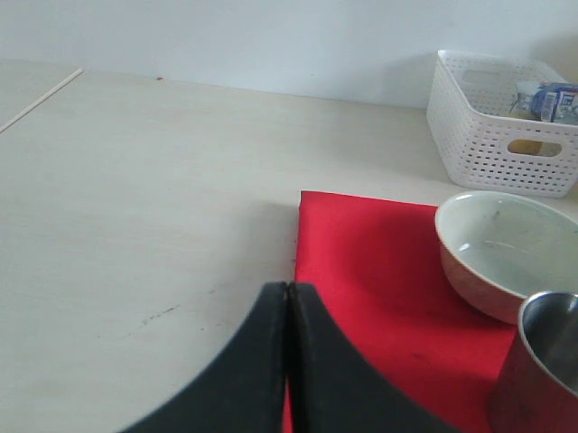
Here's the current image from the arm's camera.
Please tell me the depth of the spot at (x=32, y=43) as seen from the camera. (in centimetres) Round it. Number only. 67
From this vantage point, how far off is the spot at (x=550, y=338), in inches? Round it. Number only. 10
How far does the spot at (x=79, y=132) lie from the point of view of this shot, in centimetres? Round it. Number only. 53
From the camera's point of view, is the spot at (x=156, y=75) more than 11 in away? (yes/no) yes
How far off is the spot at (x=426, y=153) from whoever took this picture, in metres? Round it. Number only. 0.55
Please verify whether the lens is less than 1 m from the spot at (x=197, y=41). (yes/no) yes
